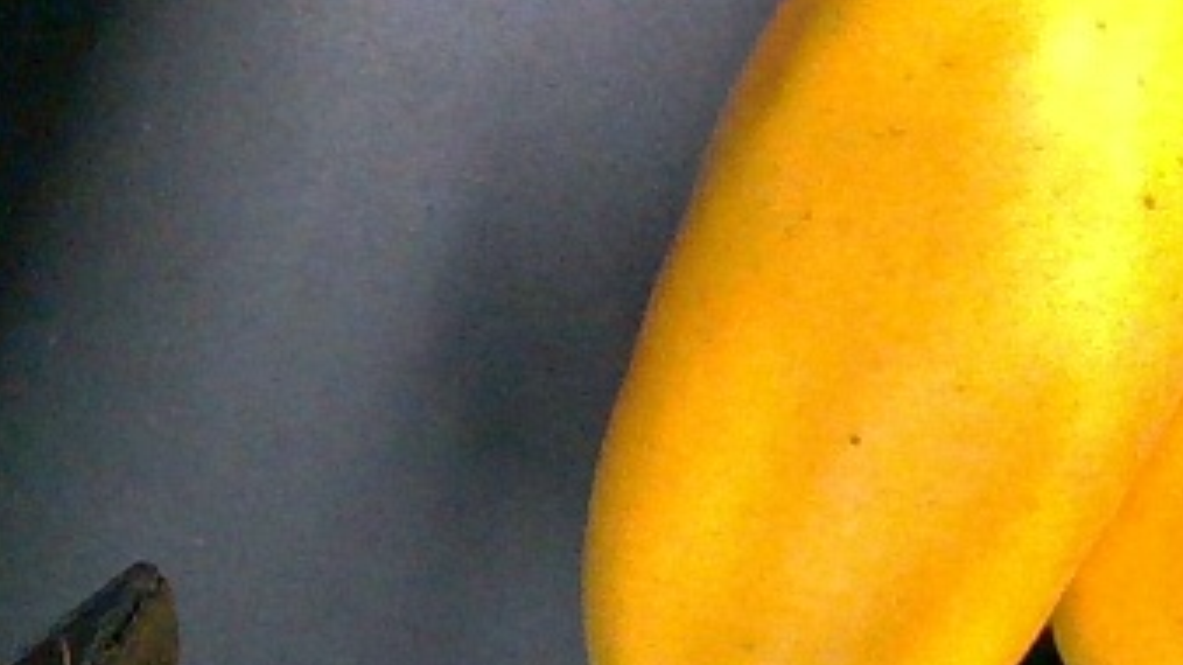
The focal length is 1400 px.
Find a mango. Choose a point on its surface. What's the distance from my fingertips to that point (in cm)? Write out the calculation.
Where the fingertips would meet: pixel (744, 627), depth ≈ 10.0 cm
Mango: pixel (946, 302), depth ≈ 12.1 cm
Forward = object depth − fingertip depth = 12.1 − 10.0 = 2.1 cm
Right of the fingertips ≈ 1.9 cm
Down from the fingertips ≈ -2.4 cm
Straight-line distance = √(forward² + right² + down²) = √(2.1² + 1.9² + (-2.4)²) = 3.7 cm
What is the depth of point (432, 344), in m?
0.183
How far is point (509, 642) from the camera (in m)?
0.190
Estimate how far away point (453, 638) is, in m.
0.191
